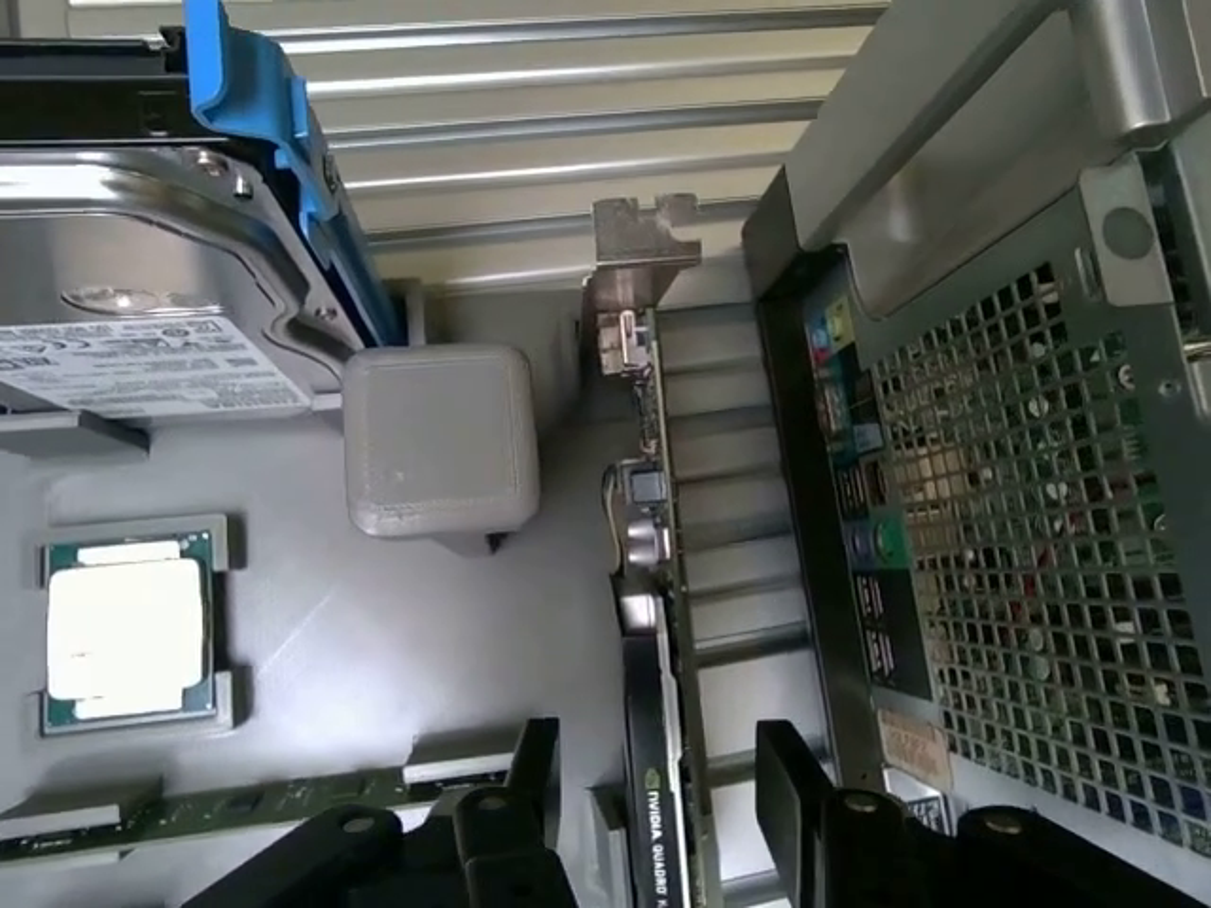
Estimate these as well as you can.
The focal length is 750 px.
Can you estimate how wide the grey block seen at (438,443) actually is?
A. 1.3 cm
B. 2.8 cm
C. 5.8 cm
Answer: B
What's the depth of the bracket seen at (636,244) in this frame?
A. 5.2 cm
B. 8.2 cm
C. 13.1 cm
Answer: C
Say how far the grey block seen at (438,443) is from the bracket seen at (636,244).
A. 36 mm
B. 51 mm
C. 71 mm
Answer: B
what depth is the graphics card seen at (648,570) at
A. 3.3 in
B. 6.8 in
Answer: B
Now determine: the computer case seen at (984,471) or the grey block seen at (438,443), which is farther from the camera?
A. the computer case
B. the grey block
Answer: A
